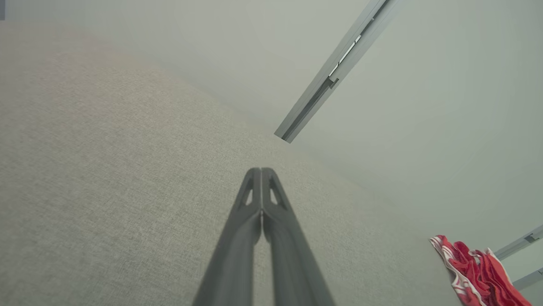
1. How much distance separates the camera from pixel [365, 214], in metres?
0.392 metres
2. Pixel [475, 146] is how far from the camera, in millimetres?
694 millimetres
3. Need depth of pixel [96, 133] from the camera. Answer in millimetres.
203 millimetres
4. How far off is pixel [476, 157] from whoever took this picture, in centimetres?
71.1 centimetres
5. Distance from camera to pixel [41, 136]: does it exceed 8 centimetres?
yes
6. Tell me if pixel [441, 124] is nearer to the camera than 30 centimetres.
no
